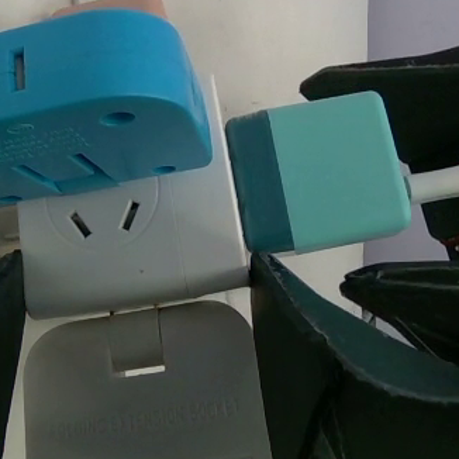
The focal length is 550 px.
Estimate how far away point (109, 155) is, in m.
0.115
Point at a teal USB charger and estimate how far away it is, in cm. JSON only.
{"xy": [318, 175], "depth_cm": 14.8}
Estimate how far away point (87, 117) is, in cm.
9.5
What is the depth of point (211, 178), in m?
0.141
